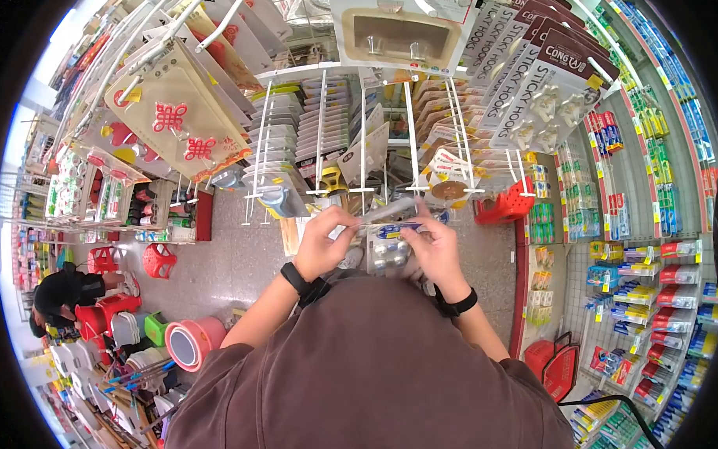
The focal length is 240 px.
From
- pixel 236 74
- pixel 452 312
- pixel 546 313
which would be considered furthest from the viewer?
pixel 546 313

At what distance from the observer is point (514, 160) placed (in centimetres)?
42.3

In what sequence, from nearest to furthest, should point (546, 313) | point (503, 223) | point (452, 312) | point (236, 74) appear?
point (236, 74) → point (452, 312) → point (546, 313) → point (503, 223)

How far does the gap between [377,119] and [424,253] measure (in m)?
0.269

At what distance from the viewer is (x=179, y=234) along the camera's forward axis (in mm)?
1452

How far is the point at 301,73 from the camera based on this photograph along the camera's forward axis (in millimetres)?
438

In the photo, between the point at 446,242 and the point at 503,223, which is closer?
the point at 446,242

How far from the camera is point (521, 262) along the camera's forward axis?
4.691 ft

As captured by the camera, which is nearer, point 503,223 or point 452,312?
point 452,312

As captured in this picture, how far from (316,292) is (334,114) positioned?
0.334 metres

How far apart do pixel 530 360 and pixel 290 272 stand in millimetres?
1598

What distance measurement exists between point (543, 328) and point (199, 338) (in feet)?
7.925

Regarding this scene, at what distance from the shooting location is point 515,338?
4.325 feet

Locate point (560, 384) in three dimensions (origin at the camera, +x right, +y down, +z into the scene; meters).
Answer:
(1.414, 1.114, 0.955)

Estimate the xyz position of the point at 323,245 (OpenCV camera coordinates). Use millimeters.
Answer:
(-56, 32, 373)

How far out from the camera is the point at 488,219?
1476 mm

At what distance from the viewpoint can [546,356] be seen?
1033 millimetres

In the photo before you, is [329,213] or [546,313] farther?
[546,313]

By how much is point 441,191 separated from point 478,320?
0.871 feet

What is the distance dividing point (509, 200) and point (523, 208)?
10.6cm

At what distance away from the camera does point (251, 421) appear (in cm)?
14.1

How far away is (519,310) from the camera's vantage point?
1353 mm

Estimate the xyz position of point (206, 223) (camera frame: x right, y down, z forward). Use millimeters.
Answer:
(-1143, -17, 1557)
